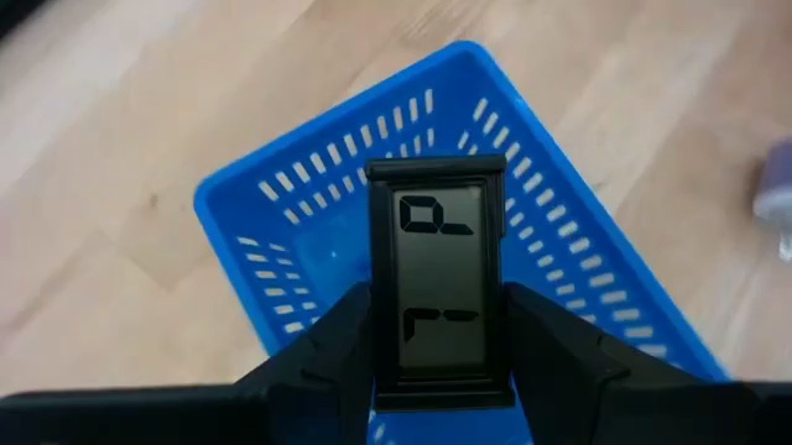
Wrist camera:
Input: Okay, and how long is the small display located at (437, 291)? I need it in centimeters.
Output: 6.0 cm
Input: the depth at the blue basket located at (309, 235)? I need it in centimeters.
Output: 20.1 cm
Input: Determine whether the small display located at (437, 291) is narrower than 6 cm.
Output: yes
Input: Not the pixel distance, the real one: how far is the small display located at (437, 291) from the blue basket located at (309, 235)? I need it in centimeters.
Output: 11.7 cm
